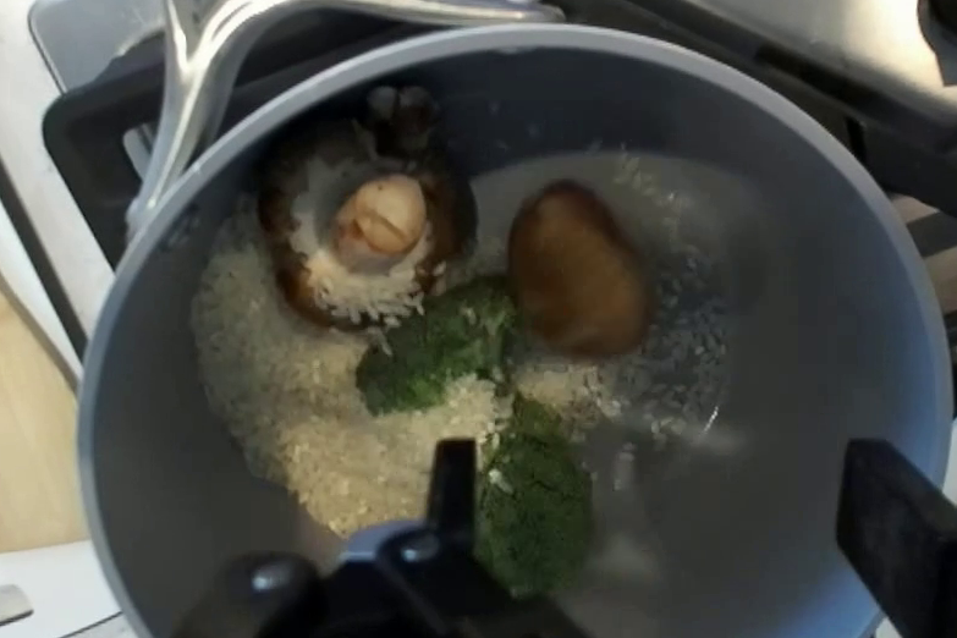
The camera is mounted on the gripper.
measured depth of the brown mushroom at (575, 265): 27.4cm
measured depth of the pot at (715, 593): 29.2cm
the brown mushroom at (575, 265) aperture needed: 4.1cm
